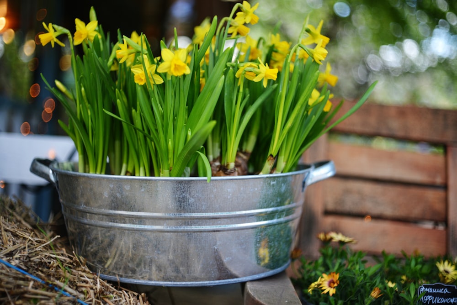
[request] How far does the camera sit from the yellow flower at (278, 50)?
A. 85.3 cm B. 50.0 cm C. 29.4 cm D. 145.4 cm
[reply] A
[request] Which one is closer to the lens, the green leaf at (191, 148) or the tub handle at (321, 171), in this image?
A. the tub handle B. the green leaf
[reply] B
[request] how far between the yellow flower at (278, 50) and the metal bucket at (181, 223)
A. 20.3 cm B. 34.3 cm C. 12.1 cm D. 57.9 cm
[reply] B
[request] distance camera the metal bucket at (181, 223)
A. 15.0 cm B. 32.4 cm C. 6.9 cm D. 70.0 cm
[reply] D
